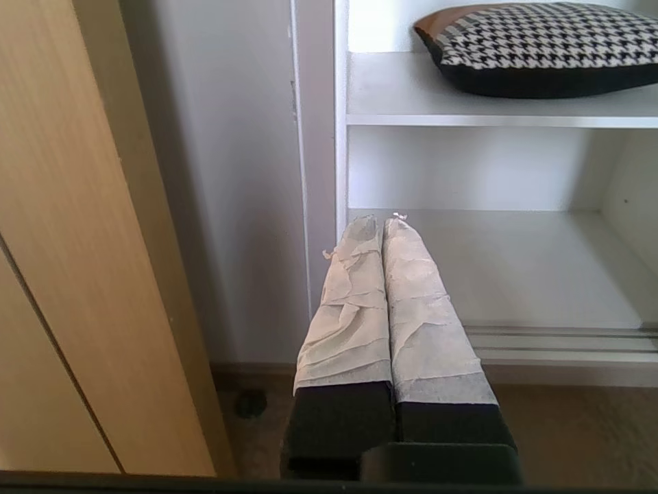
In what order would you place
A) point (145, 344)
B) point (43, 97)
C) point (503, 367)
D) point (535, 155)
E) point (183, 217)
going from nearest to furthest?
1. point (43, 97)
2. point (145, 344)
3. point (183, 217)
4. point (503, 367)
5. point (535, 155)

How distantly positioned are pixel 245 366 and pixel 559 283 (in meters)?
0.751

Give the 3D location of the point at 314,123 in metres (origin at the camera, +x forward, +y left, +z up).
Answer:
(0.583, 0.017, 0.160)

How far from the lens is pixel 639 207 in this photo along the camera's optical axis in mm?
1128

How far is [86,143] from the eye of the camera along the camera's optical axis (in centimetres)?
26.5

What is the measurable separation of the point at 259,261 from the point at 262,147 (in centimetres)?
20.3

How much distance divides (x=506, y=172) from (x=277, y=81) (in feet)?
2.960

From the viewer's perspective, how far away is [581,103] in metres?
0.748

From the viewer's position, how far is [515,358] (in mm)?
881

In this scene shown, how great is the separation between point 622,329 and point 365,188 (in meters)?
0.725

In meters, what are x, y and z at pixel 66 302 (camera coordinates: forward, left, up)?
(0.361, 0.211, -0.045)

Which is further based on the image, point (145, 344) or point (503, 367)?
point (503, 367)

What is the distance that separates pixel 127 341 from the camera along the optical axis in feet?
1.234

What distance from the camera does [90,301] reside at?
0.354 metres

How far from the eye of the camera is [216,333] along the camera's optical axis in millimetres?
843

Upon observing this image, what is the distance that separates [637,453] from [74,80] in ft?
3.298

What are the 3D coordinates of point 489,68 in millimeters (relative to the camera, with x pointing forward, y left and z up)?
(693, -249, 278)

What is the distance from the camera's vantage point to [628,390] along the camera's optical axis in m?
0.895

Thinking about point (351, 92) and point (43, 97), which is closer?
point (43, 97)

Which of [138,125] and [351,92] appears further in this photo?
[351,92]

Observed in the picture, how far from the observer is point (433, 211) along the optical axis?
133.3cm

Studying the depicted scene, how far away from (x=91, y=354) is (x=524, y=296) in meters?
0.913

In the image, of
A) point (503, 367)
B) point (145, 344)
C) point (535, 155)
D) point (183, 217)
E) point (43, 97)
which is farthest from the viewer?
point (535, 155)
